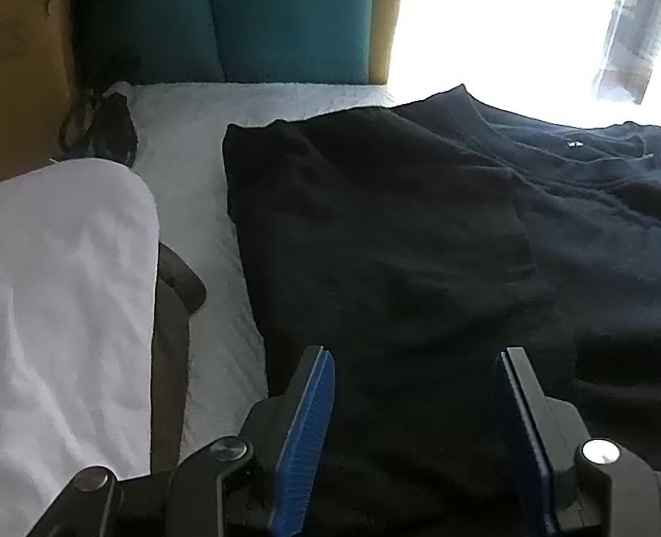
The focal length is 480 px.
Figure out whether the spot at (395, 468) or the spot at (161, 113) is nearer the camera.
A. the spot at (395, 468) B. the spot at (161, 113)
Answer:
A
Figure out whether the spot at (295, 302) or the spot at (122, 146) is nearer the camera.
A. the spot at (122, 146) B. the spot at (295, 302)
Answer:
B
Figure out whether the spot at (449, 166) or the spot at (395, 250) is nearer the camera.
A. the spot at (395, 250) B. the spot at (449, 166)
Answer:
A
